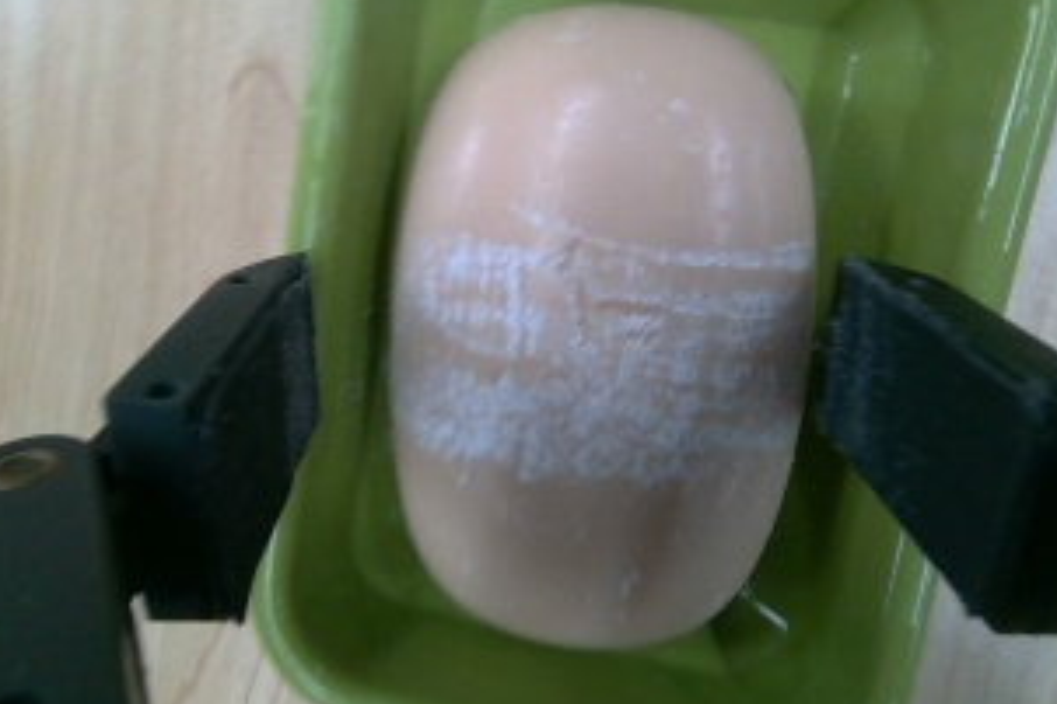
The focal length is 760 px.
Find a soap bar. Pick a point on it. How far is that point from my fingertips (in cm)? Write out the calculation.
Where the fingertips would meet: pixel (561, 308), depth ≈ 11.2 cm
Soap bar: pixel (603, 274), depth ≈ 8.3 cm
Ahead = object depth - fingertip depth = 8.3 - 11.2 = -2.9 cm
Right of the fingertips ≈ 0.2 cm
Down from the fingertips ≈ -0.4 cm
Straight-line distance = √(ahead² + right² + down²) = √((-2.9)² + 0.2² + (-0.4)²) = 2.9 cm
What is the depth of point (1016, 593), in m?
0.07
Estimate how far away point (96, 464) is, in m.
0.06
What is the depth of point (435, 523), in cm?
9.3
